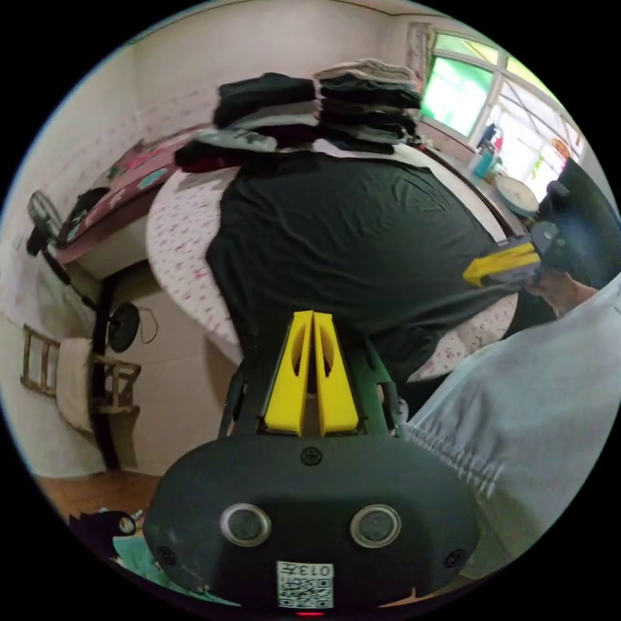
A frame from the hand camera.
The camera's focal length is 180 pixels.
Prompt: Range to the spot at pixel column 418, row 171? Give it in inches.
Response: 19.5 in from the camera.

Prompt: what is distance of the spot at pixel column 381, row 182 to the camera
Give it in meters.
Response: That's 0.401 m.

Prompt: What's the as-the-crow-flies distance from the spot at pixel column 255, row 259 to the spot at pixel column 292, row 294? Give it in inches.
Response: The distance is about 3.3 in.

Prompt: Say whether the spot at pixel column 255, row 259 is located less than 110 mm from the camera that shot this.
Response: No

